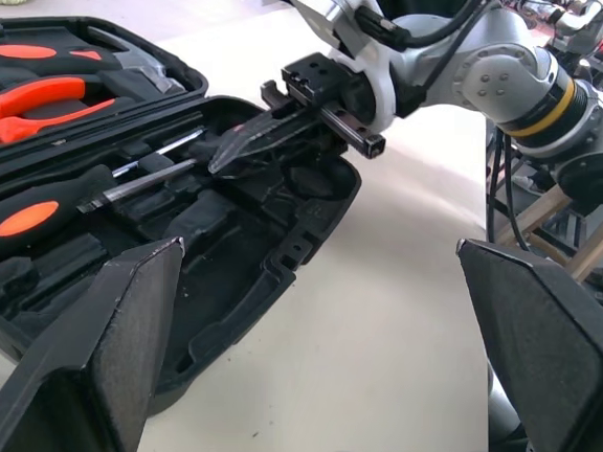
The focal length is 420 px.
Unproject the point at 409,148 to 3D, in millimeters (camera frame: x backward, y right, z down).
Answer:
(-442, 114, -83)

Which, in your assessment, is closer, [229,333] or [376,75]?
[229,333]

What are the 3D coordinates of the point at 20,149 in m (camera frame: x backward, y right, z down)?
(-0.201, -0.140, -0.039)

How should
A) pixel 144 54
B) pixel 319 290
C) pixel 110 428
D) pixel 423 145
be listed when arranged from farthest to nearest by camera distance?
pixel 423 145 > pixel 144 54 > pixel 319 290 > pixel 110 428

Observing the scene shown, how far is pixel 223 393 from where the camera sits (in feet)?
0.583

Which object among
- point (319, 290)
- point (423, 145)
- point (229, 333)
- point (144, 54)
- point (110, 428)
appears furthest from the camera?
point (423, 145)

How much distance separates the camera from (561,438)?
0.067 metres

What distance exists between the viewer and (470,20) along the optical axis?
0.243 m

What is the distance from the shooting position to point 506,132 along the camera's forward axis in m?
0.307

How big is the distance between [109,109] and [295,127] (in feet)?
0.385

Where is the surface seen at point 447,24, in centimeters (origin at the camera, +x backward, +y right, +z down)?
(-24.0, 8.4, -11.6)

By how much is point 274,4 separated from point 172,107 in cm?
41.7

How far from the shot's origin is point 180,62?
33.3 cm

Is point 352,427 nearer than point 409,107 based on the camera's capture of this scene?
Yes

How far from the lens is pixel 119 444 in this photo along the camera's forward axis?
6.5cm

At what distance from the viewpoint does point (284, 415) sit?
0.594 feet

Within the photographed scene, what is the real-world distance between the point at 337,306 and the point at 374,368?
41mm

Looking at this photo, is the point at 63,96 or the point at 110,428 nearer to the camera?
the point at 110,428

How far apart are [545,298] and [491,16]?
0.796 ft

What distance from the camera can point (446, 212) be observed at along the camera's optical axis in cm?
37.0

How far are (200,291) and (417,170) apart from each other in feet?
0.925

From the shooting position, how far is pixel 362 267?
274mm

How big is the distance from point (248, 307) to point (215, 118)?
0.562ft
